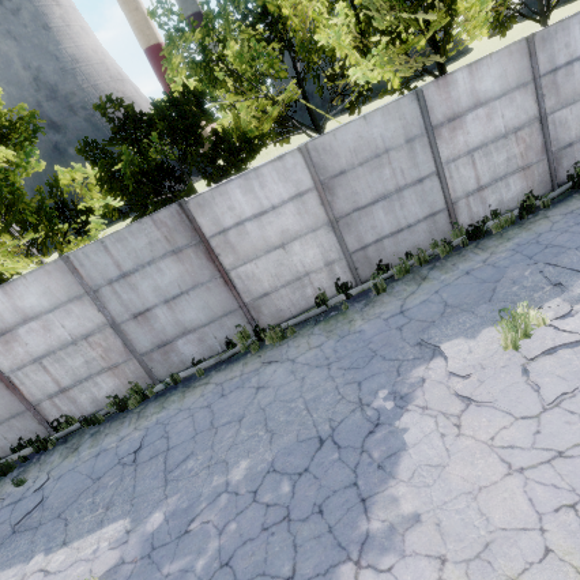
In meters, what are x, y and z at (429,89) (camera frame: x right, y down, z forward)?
(3.23, -4.53, 10.00)

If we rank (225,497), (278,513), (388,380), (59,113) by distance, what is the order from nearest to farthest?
(278,513) < (225,497) < (388,380) < (59,113)

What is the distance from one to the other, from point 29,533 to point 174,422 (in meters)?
3.08

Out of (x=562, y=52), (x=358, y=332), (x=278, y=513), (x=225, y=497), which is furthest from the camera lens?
(x=562, y=52)

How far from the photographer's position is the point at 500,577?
3.87 metres

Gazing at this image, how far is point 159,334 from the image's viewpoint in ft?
36.5

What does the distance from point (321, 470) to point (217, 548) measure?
175 cm

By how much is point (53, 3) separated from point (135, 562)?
83201 mm

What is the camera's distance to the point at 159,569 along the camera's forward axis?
6.03 meters

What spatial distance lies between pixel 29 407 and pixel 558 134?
48.9 feet

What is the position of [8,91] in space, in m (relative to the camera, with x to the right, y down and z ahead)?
(-37.96, -26.77, 67.00)

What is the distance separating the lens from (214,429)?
27.9 feet

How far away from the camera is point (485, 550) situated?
13.6 ft

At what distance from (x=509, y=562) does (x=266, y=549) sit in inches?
118

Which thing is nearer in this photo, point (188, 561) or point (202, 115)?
point (188, 561)

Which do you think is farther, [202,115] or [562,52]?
[202,115]

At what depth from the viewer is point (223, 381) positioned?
10.0 metres

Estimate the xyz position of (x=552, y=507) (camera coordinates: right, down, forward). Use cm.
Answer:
(280, 232, 420)

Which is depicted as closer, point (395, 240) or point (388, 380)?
point (388, 380)

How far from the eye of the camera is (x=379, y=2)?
1026cm

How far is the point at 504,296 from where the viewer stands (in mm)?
7961

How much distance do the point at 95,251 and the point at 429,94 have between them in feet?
27.3

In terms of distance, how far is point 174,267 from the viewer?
10.6m
